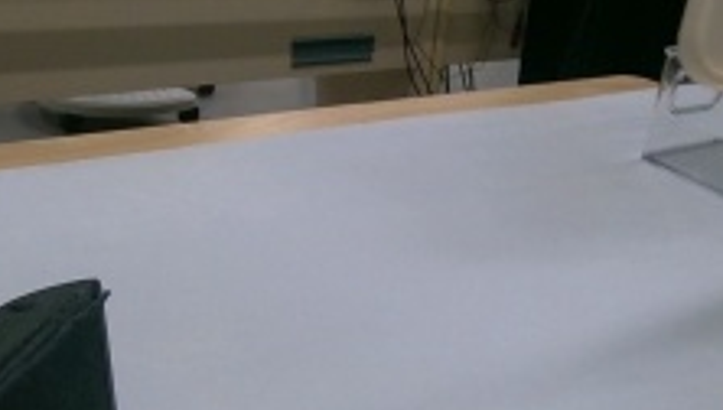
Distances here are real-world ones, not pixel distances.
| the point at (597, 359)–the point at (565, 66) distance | 53.4 inches |
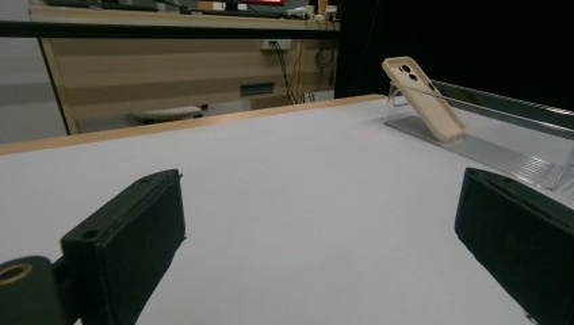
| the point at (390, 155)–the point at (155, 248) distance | 14.6 inches |
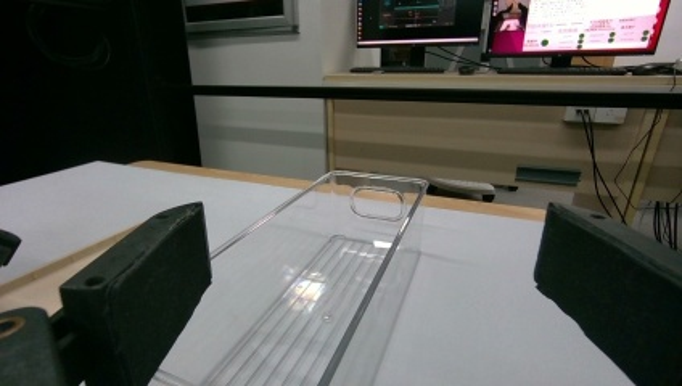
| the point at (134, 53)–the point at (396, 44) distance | 46.5 inches |
